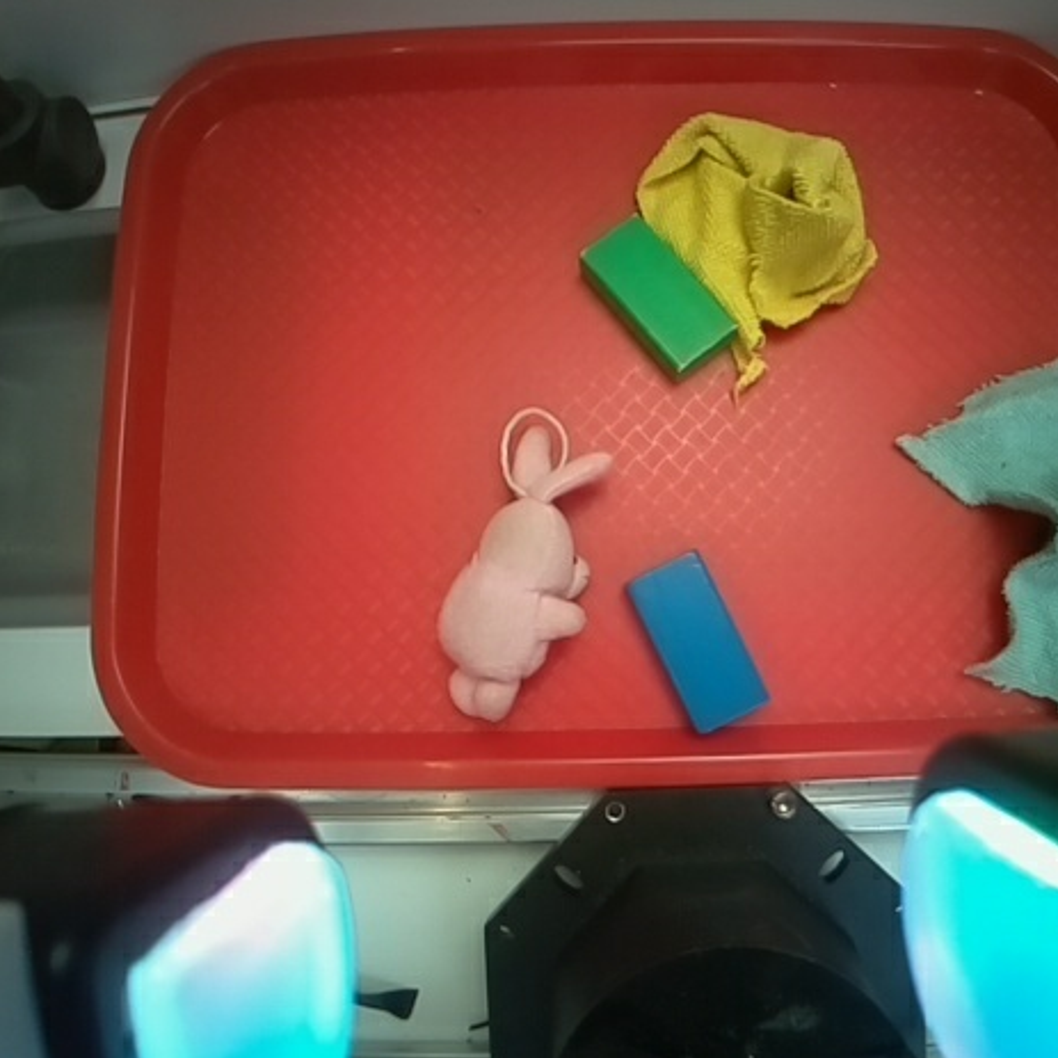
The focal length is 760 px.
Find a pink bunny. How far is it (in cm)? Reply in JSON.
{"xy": [510, 599], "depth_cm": 25.2}
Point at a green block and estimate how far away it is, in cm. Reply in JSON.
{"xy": [661, 293], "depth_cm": 27.6}
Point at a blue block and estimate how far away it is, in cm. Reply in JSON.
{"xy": [695, 640], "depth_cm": 26.8}
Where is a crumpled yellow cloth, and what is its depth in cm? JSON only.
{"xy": [768, 213], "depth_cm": 25.6}
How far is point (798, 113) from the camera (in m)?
0.30
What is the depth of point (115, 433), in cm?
26.2
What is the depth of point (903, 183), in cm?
30.1
